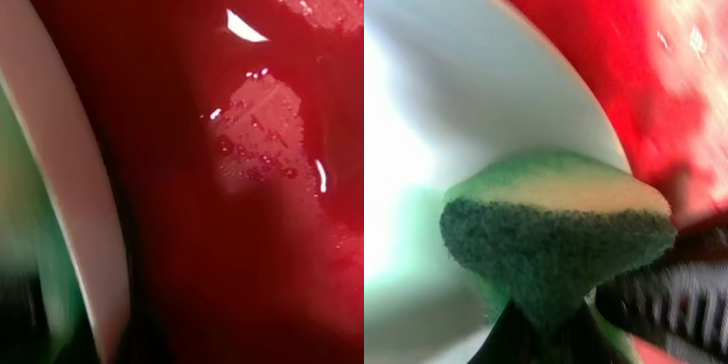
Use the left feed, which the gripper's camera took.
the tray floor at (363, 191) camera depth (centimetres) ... 6.3
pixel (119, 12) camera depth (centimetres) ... 7.6
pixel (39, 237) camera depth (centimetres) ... 9.4
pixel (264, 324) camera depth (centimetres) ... 7.9
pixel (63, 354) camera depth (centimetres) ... 7.2
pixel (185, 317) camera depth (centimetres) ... 9.0
